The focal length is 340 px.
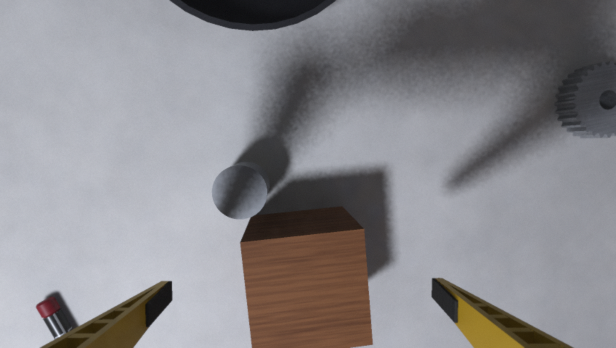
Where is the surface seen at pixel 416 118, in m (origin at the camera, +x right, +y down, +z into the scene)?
(0.066, -0.034, 0.209)

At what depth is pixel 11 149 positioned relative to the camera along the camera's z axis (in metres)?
0.192

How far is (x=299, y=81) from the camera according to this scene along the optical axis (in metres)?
0.201

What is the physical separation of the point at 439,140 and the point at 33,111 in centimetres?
23.6

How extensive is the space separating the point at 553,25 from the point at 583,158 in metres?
0.086

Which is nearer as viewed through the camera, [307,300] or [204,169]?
[307,300]

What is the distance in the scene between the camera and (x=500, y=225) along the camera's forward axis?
0.219 metres

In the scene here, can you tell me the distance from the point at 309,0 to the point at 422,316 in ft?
0.663

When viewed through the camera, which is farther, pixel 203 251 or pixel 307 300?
pixel 203 251

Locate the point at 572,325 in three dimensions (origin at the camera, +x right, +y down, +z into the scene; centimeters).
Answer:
(17.8, 10.2, 23.0)

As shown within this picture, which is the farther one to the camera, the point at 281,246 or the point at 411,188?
the point at 411,188

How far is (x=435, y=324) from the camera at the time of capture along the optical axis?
22.2cm

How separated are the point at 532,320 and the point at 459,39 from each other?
0.620 ft

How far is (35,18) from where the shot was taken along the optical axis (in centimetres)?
18.7

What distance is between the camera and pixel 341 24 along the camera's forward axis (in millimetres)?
200

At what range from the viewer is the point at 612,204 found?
0.734ft

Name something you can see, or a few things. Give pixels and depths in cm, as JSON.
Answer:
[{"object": "cylinder", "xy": [241, 190], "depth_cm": 17.1}, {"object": "cube", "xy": [306, 280], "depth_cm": 15.5}, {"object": "gear", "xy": [585, 101], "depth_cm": 20.1}]

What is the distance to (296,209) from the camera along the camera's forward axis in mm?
208
